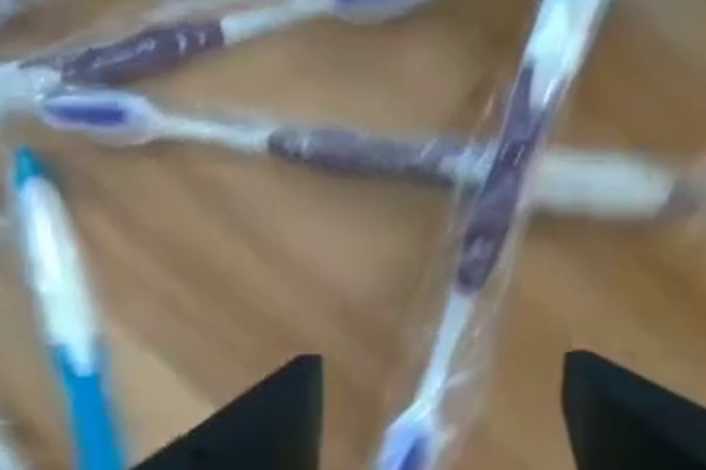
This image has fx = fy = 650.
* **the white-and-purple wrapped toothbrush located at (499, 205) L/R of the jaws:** right
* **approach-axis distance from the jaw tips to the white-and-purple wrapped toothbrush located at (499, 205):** 7.7cm
